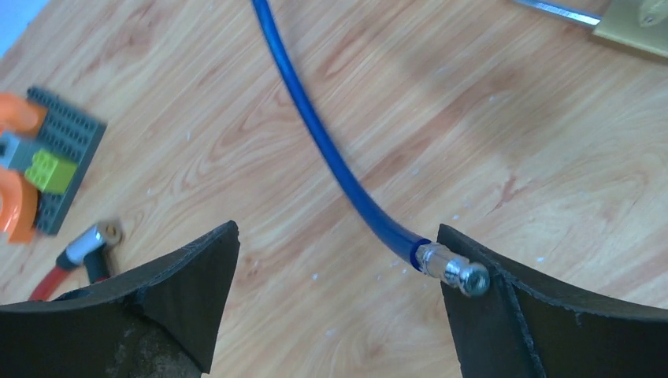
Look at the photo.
sideways move to the small key near x=629, y=27: 17 cm right.
forward end effector travel left to the small key near x=629, y=27: 11 cm.
